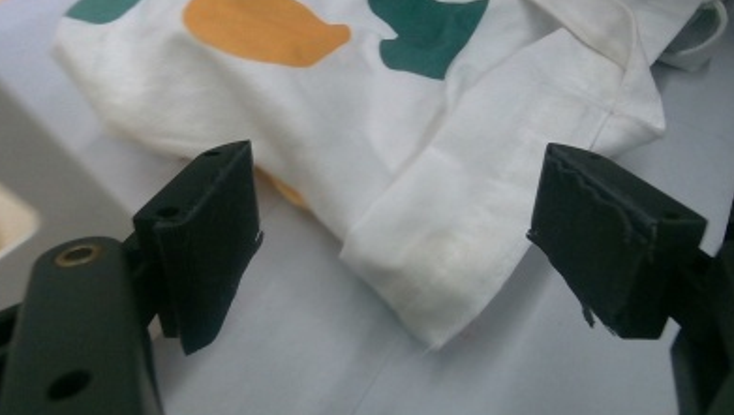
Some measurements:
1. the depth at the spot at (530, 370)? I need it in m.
0.172 m
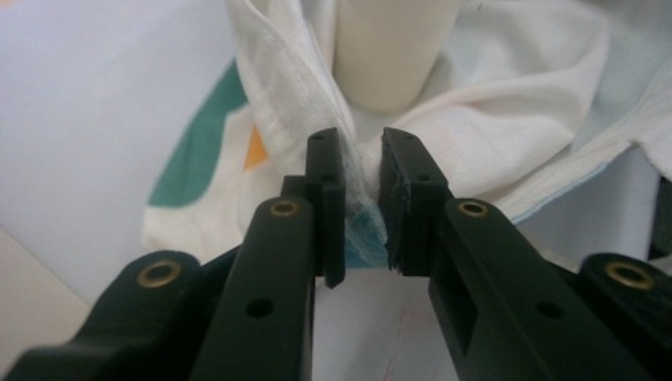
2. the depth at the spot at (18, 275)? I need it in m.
0.179 m
